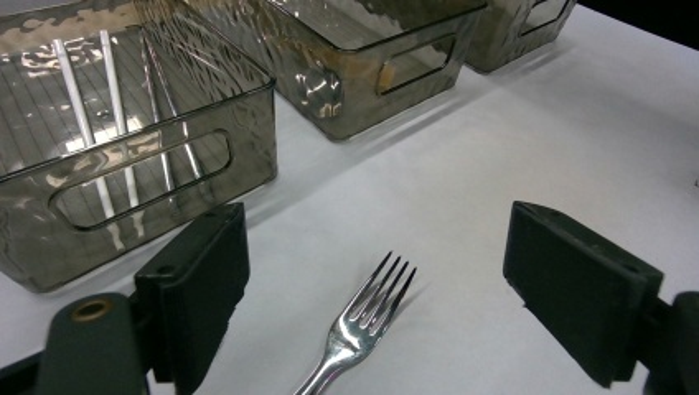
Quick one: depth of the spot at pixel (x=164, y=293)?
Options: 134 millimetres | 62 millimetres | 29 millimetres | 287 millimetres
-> 62 millimetres
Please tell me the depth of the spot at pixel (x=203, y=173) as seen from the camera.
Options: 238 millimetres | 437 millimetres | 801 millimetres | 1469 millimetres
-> 238 millimetres
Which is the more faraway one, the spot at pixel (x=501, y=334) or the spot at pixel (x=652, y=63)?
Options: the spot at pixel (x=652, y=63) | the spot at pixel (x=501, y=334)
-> the spot at pixel (x=652, y=63)
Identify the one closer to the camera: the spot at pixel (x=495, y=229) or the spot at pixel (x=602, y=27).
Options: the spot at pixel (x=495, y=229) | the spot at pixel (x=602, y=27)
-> the spot at pixel (x=495, y=229)
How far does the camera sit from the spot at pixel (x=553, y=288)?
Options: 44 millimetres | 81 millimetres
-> 81 millimetres
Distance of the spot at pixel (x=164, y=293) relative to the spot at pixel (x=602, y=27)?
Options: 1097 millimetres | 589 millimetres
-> 589 millimetres
